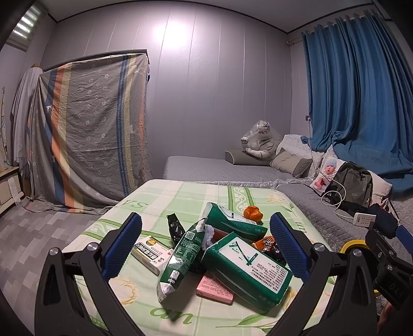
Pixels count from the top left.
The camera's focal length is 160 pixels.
As for point (225, 144) and the torn green foil snack bag seen at (180, 256), the farther away is point (225, 144).
Point (132, 265) lies at roughly 266 millimetres from the camera.
Of point (236, 262) and the small black wrapper seen at (176, 227), the one nearer the lens is point (236, 262).
Of the pair the counter seen at (165, 196) and the white-and-yellow cardboard box seen at (152, 254), the one farther out is the counter.
The distance from the camera to the crumpled orange wrapper seen at (253, 214) is 471 millimetres.
The camera is separated from the flat pink packet seen at (215, 288) by 218 millimetres.
